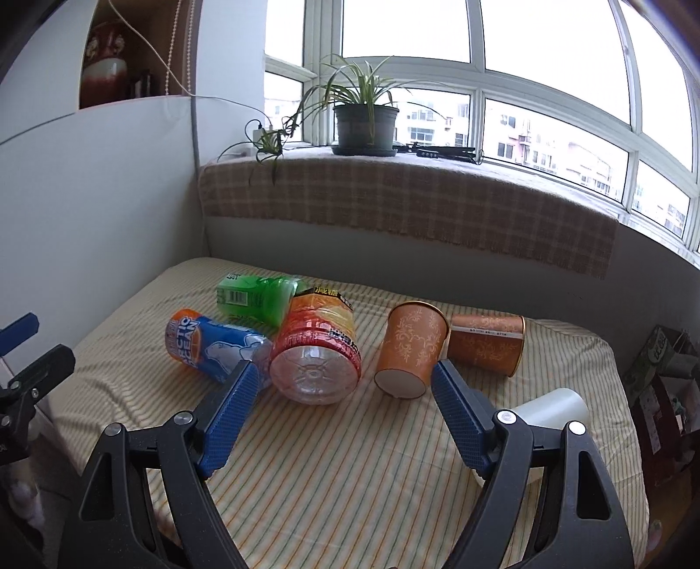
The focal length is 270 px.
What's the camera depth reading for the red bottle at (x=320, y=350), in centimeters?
Approximately 21.1 cm.

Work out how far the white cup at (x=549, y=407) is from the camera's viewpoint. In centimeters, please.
Approximately 15.5 cm.

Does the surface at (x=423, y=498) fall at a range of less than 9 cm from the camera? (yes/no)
No.

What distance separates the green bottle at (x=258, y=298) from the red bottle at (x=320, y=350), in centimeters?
Approximately 14.6 cm.

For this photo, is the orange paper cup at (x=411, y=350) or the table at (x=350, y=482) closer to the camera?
The table.

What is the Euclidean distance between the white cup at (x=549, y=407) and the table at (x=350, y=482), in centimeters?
Approximately 17.4 cm.

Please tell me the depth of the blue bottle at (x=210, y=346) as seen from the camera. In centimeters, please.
Approximately 23.4 cm.

